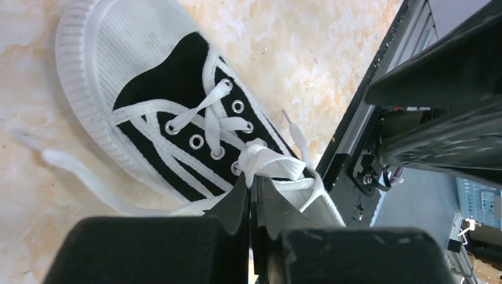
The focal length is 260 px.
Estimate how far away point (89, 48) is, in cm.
12.5
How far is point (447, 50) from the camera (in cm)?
11.6
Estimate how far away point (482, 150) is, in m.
0.104
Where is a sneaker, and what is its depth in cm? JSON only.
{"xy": [166, 107], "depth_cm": 14.5}
